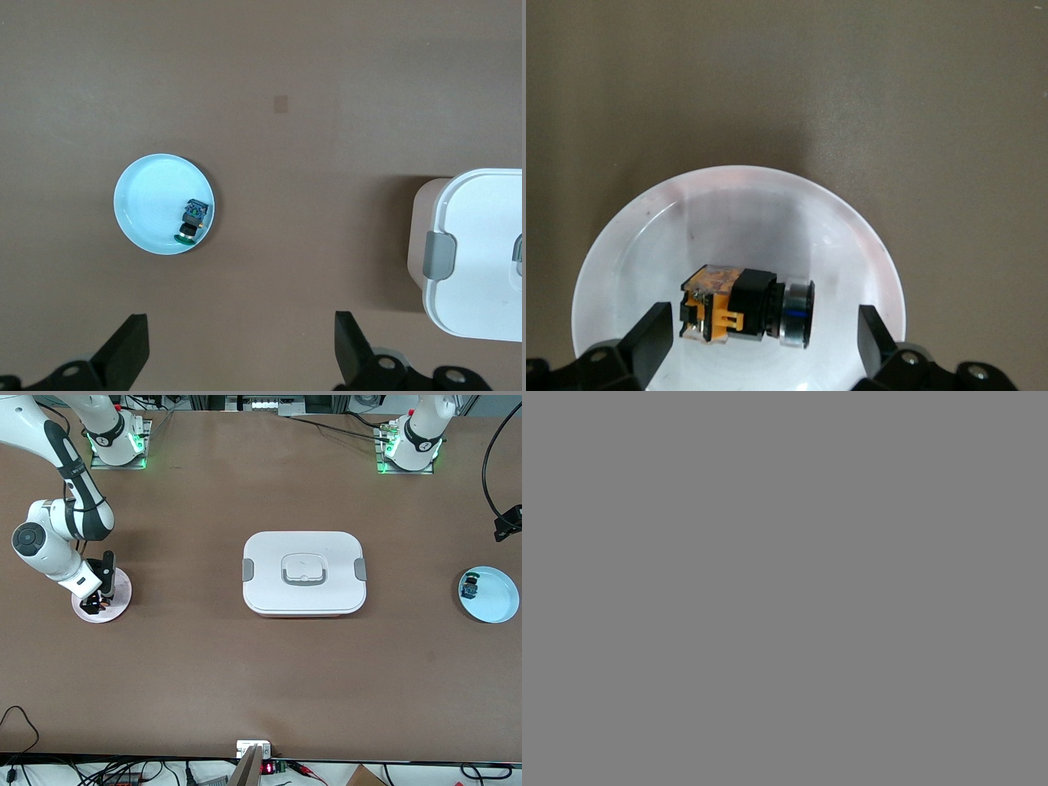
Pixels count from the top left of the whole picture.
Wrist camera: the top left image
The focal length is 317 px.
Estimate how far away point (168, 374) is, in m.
0.637
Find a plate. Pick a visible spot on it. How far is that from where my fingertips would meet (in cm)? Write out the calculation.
Where the fingertips would meet: at (243, 318), depth ≈ 16.4 cm
Plate: at (151, 204), depth ≈ 58.8 cm
Ahead = object depth − fingertip depth = 58.8 − 16.4 = 42.4 cm
Right of the fingertips ≈ -19.9 cm
Down from the fingertips ≈ -5.1 cm
Total distance = √(ahead² + right² + down²) = √(42.4² + (-19.9)² + (-5.1)²) = 47.1 cm
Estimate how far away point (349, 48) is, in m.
0.535
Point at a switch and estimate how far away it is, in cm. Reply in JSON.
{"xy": [192, 221], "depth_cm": 55.9}
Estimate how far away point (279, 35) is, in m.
0.539
